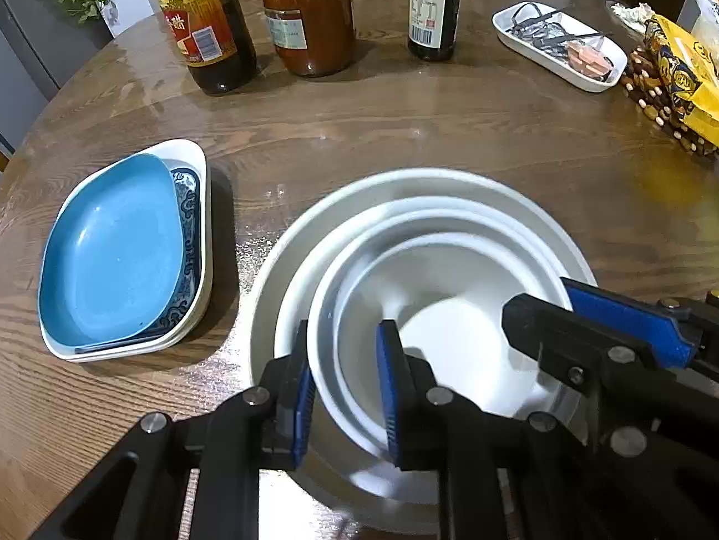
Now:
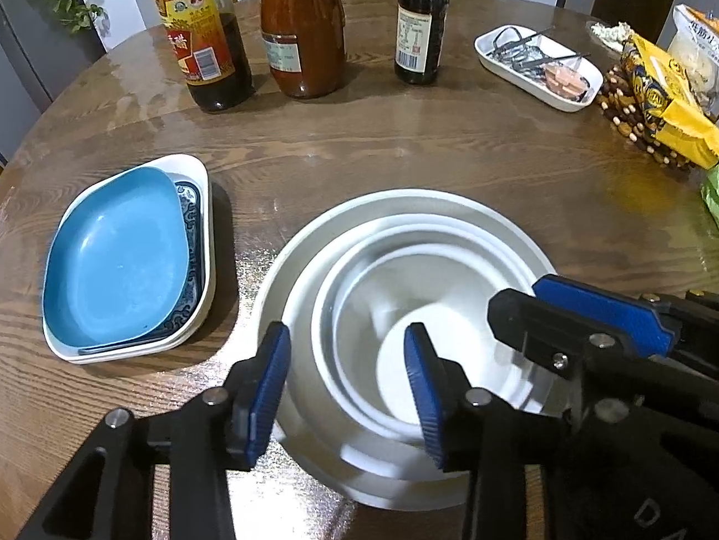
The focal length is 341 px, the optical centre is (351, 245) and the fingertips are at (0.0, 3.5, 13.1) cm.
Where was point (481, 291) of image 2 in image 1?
[505, 286]
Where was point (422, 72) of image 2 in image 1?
[437, 48]
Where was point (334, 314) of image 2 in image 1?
[336, 312]
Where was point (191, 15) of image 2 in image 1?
out of view
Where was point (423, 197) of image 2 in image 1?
[438, 178]
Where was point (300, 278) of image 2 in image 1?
[299, 272]
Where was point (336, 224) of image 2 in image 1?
[338, 210]
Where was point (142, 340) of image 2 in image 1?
[137, 338]
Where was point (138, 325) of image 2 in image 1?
[134, 322]
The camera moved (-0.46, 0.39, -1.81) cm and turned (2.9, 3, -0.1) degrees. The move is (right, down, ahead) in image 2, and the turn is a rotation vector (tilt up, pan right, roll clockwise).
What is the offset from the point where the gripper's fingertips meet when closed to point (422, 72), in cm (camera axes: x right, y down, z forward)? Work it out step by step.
In image 1: (437, 48)
Lens distortion: too large to triangulate
Estimated depth ≈ 28.6 cm
Right of the camera ≈ 6.6 cm
Down from the camera ≈ -16.3 cm
From the fingertips = (right, down, depth) - fingertips = (6.6, -16.3, 28.6) - (0.0, 3.5, 13.1) = (6.6, -19.8, 15.5) cm
Between the fingers? no
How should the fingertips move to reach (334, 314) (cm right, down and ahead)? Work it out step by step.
In image 1: (336, 312)
Lens distortion: small
Corrected for the turn = (336, 312) rotated by (-2.9, -3, 0.1) degrees = (318, 330)
Parallax in x = 318 - 334 = -16 px
Pixels from centre = 318 - 351 = -33 px
Depth = (focal length * move right - pixels from centre * move ahead) / parallax = (341 * (-0.46) - (-33) * (-1.81)) / (-16) = (-156.86 - 59.73) / (-16) = -216.59 / (-16) = 13.5 cm
Right of the camera = (x - centre x) * depth / focal length = (334 - 351) * 13.5 / 341 = -0.7 cm
Down from the camera = (y - centre y) * depth / focal length = (314 - 245) * 13.5 / 341 = 2.7 cm
From the fingertips = (right, down, depth) - fingertips = (-0.7, 2.7, 13.5) - (0.0, 3.5, 13.1) = (-0.7, -0.8, 0.4) cm
Between the fingers? maybe
